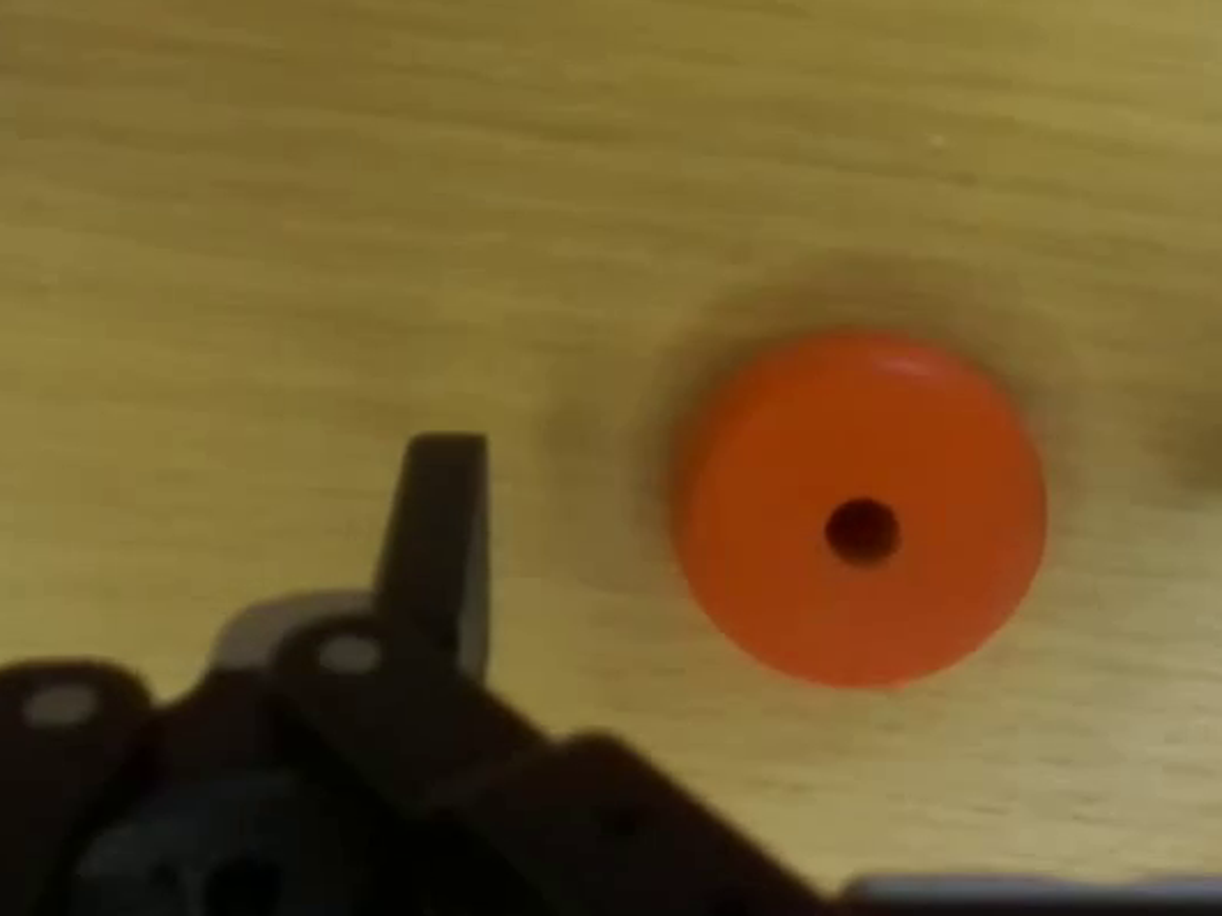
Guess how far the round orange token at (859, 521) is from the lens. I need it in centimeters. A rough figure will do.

17

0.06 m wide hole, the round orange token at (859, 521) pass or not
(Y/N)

Y

